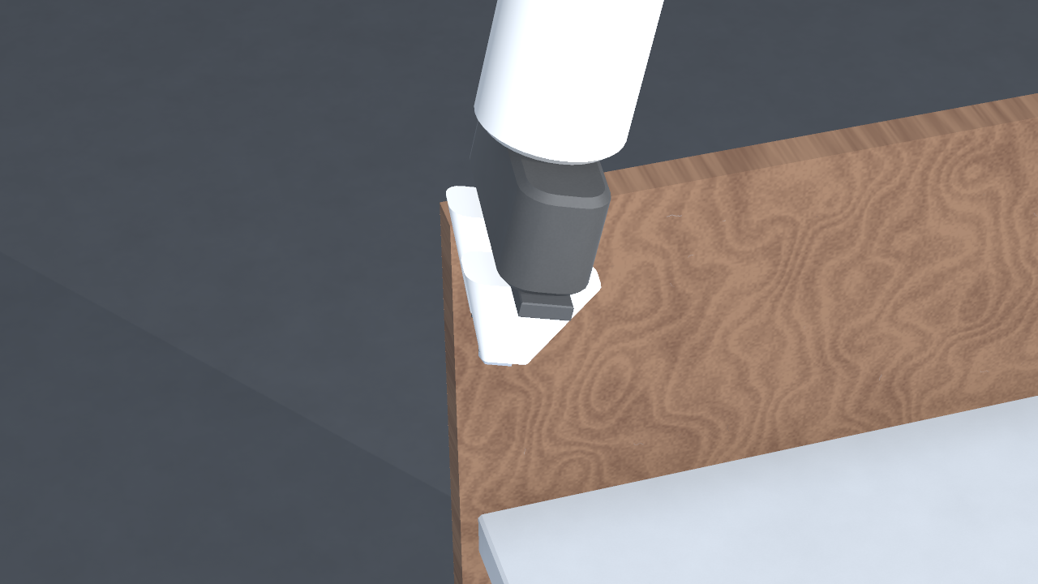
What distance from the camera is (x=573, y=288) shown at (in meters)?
0.760

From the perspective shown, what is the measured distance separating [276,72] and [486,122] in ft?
7.295

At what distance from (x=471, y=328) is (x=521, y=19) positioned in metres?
0.427

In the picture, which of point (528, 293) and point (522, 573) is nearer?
point (528, 293)

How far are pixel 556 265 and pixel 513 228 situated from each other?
0.063ft

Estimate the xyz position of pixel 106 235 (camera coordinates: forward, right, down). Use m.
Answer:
(2.685, -0.491, -0.067)

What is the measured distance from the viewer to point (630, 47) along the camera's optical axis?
736 millimetres

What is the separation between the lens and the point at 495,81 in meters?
0.751

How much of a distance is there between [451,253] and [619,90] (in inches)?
14.78

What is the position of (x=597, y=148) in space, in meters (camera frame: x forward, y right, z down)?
(0.755, 0.026, -0.048)

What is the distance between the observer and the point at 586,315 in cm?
116.3

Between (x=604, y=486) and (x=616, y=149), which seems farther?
(x=604, y=486)

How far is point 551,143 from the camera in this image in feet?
2.458

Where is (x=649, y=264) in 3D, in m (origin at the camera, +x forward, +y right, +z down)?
(1.154, 0.067, -0.014)

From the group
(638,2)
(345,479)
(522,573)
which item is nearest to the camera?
(638,2)

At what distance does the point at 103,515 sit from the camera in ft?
7.620

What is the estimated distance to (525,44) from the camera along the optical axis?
2.413ft

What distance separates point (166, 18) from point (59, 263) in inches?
20.99

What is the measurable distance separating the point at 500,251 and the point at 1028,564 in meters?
0.543

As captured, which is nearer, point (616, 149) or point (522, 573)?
point (616, 149)

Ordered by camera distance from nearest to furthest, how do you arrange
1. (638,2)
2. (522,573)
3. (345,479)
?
1. (638,2)
2. (522,573)
3. (345,479)

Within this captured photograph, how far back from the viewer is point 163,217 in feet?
8.893

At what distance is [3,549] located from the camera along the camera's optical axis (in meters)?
2.286
